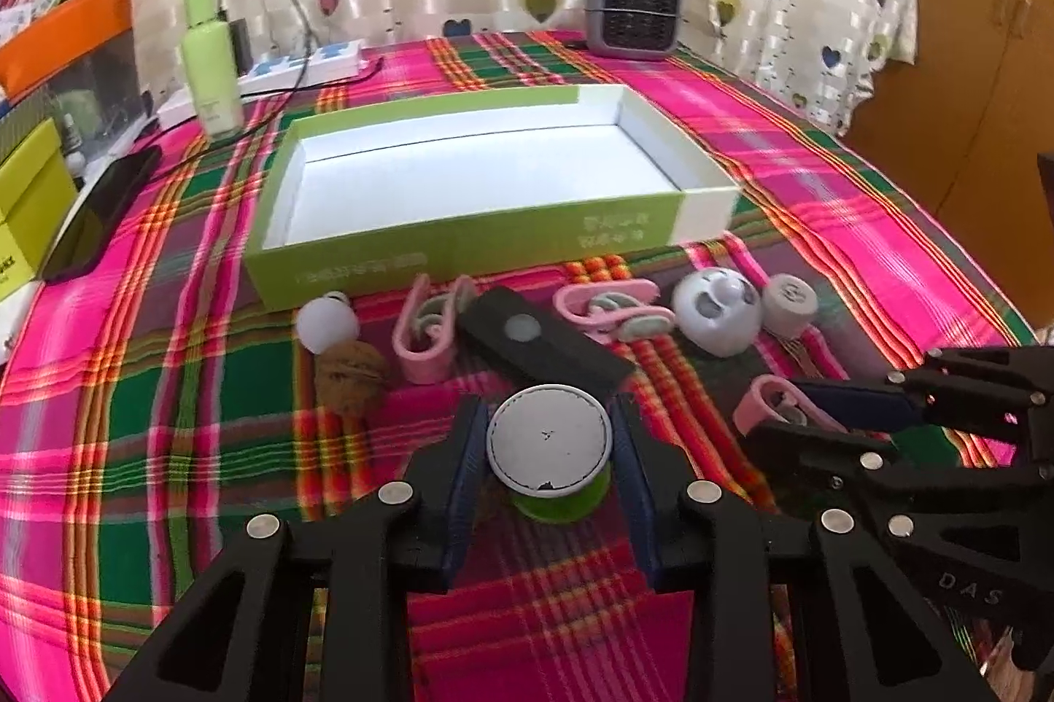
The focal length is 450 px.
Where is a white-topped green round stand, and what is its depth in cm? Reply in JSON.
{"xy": [549, 439], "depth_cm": 9.3}
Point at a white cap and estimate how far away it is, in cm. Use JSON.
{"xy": [790, 301], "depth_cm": 18.3}
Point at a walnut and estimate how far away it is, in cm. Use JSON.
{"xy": [349, 374], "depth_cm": 14.1}
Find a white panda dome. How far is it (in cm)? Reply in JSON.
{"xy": [717, 312], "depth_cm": 17.6}
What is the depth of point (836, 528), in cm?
6.0
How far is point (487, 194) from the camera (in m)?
0.252
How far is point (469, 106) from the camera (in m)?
0.286
